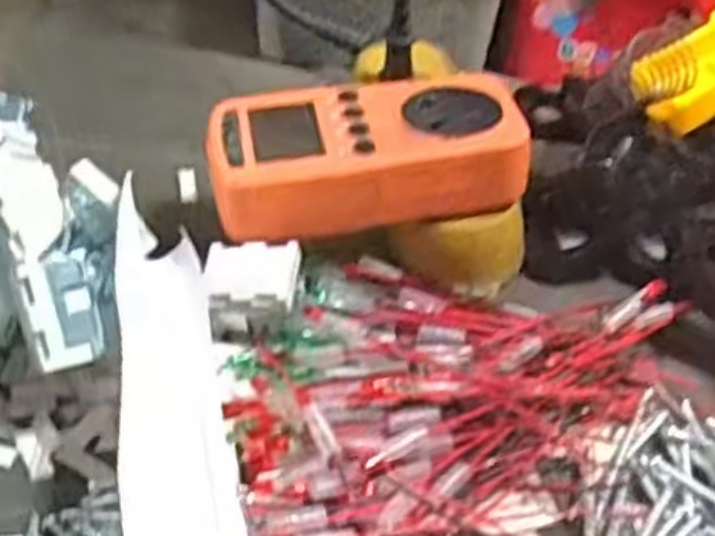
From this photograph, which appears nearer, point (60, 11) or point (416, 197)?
point (416, 197)

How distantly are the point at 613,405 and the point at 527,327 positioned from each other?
0.162 ft

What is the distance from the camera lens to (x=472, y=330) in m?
0.401

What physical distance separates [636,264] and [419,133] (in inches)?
4.99

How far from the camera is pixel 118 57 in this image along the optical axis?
0.593 m

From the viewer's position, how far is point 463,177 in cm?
40.1

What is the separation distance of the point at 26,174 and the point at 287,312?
0.345ft

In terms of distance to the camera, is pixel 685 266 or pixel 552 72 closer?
pixel 685 266

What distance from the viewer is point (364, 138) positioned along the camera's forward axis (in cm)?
40.4

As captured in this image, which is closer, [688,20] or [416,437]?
[416,437]

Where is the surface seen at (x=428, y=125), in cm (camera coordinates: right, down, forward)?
(2.9, -5.8, 41.1)

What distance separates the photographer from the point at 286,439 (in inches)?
13.50

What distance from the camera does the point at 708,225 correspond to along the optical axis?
0.467 meters

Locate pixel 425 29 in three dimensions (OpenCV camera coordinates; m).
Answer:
(0.041, -0.143, 0.603)

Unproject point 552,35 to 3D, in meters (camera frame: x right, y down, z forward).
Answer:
(0.119, -0.142, 0.611)

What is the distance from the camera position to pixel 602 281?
45.9 centimetres

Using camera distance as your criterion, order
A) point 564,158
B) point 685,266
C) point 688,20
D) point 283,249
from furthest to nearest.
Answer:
point 688,20, point 564,158, point 685,266, point 283,249

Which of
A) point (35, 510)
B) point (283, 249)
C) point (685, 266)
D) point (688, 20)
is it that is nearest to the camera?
point (35, 510)

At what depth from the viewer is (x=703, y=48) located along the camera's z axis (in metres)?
0.562

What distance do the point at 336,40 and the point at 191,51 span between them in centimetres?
9.0

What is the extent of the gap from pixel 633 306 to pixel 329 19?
278 mm

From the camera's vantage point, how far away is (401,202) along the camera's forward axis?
1.321 ft

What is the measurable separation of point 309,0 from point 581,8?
16.4cm
